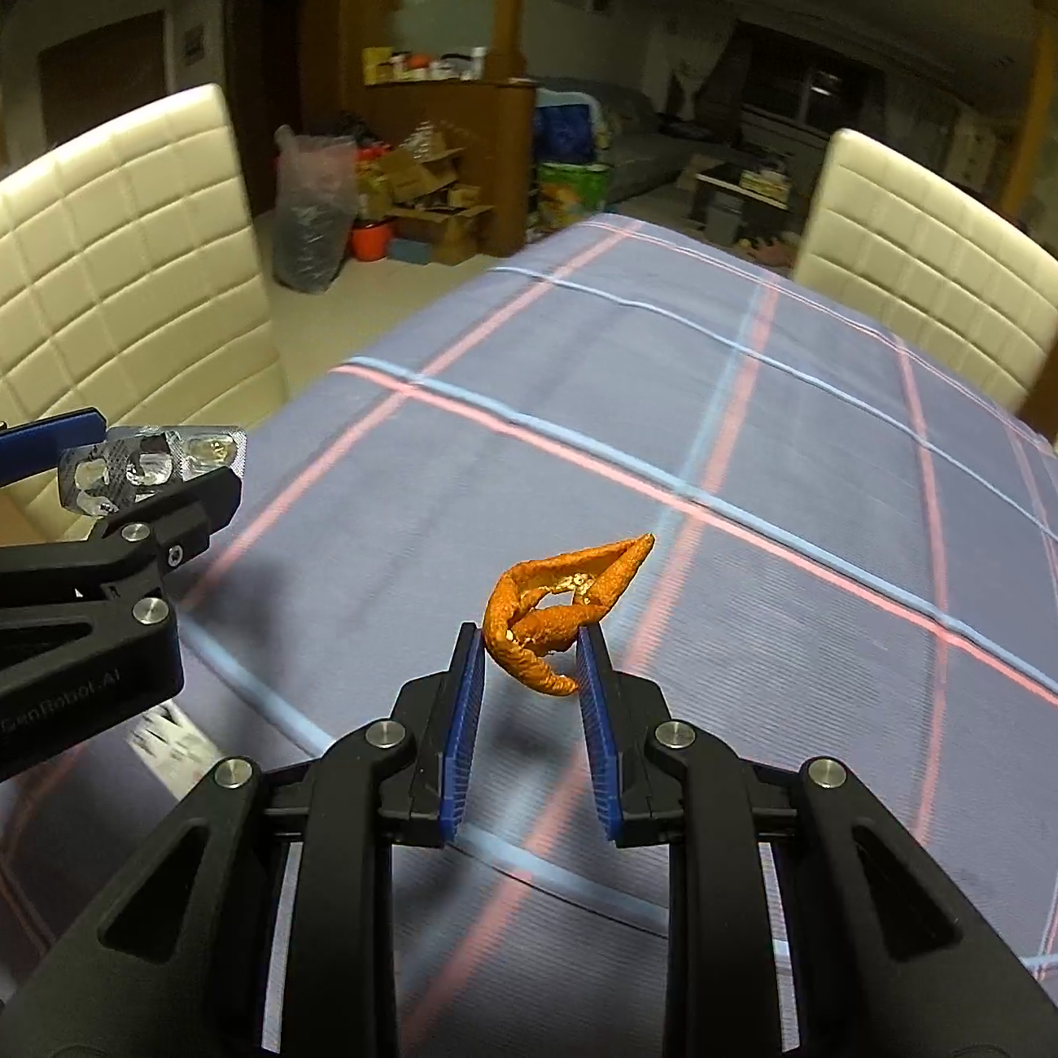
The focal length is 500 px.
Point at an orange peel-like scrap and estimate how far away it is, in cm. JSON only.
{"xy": [520, 633], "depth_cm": 11.5}
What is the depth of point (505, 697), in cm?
16.0
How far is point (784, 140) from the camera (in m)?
3.812
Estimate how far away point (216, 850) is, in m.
0.046
